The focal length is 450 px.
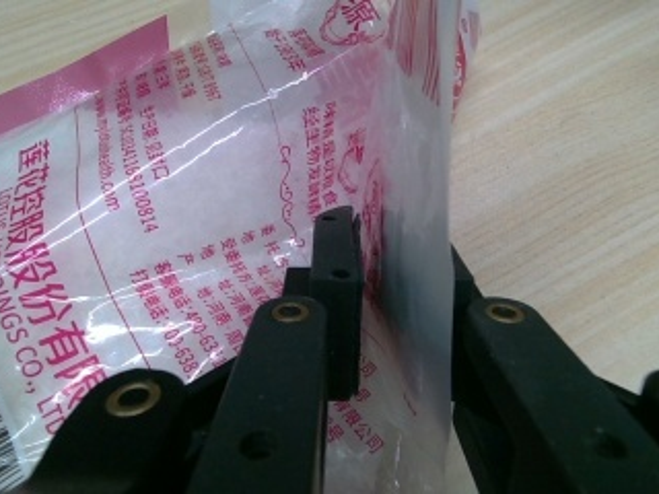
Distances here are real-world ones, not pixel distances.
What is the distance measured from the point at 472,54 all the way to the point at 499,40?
0.014 metres

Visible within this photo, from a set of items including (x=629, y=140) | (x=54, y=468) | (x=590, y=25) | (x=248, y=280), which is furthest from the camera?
(x=590, y=25)

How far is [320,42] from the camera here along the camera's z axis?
14.5 cm

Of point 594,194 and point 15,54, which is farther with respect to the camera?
point 15,54

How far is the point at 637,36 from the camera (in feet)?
0.492

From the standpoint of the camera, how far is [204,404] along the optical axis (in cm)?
6.4

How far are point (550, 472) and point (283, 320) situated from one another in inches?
1.63

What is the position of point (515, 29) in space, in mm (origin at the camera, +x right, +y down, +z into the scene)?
(66, -76, 154)

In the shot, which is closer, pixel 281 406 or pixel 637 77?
pixel 281 406

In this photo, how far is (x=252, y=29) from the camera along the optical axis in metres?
0.155

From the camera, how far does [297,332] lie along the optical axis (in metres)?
0.068

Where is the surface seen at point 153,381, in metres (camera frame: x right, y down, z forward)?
(-0.024, 0.018, 0.061)

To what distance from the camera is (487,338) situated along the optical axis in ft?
0.214

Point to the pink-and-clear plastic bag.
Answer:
[143,206]

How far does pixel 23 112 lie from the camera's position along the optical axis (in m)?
0.128

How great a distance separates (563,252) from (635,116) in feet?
0.185

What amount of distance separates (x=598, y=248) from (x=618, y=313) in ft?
0.060

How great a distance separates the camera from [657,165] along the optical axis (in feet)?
0.417
